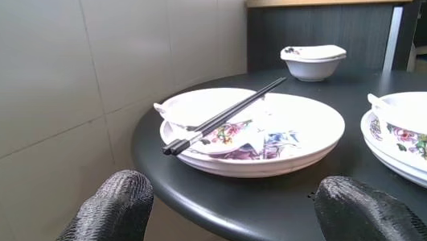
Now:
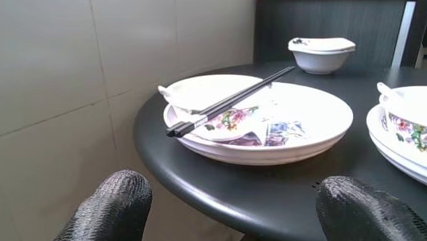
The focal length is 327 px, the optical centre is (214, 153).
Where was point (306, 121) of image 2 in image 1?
[301, 130]
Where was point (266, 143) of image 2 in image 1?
[261, 155]
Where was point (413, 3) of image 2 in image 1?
[401, 8]
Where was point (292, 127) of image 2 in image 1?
[286, 137]
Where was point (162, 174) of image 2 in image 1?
[161, 190]
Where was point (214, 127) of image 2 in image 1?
[209, 142]
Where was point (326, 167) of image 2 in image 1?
[321, 176]
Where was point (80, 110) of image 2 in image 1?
[77, 127]
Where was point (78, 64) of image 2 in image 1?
[74, 83]
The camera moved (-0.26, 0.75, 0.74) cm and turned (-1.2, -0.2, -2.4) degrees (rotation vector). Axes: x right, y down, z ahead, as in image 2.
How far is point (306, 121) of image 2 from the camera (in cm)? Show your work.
Match in image 1: (301, 130)
Lens distortion: small
Without the rotation = (301, 130) rotated by (1.2, 0.2, 2.4) degrees = (303, 127)
Disparity in y = 127 − 121 = 6 px, too small to triangulate
Depth ≈ 41.7 cm
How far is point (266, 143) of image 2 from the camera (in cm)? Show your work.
Match in image 1: (261, 155)
Lens distortion: small
Without the rotation = (261, 155) rotated by (1.2, 0.2, 2.4) degrees = (262, 150)
Disparity in y = 150 − 143 = 7 px, too small to triangulate
Depth ≈ 37.4 cm
